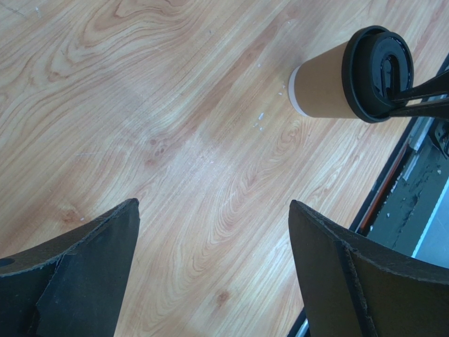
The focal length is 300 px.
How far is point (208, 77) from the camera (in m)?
0.299
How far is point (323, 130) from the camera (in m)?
0.385
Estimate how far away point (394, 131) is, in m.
0.463
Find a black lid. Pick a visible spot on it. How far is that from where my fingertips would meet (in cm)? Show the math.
Where the fingertips would meet: at (213, 210), depth ≈ 14.9 cm
Black lid: at (378, 71), depth ≈ 26.4 cm
Ahead = object depth - fingertip depth = 26.4 - 14.9 = 11.5 cm
Right of the fingertips ≈ 14.3 cm
Down from the fingertips ≈ -10.6 cm
Total distance = sqrt(ahead^2 + right^2 + down^2) = sqrt(11.5^2 + 14.3^2 + (-10.6)^2) = 21.2 cm
